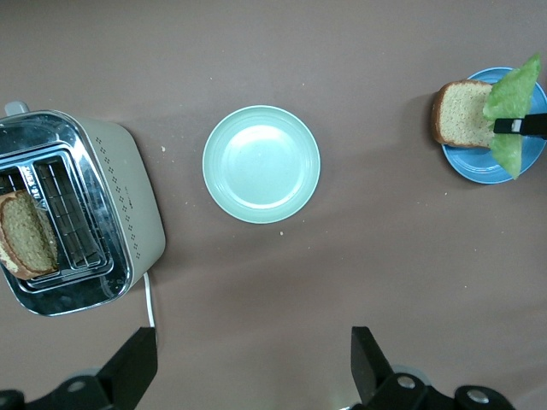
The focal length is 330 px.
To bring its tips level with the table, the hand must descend 17.2 in.
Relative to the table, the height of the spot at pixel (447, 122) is 1.9 in.
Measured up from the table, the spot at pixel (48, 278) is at 7.3 in.
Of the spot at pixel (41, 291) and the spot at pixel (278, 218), the spot at pixel (41, 291) is higher.
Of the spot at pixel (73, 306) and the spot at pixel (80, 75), the spot at pixel (73, 306) is higher.
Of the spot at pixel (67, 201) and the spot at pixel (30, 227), the spot at pixel (30, 227) is higher.
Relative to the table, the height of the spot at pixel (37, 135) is 7.3 in.
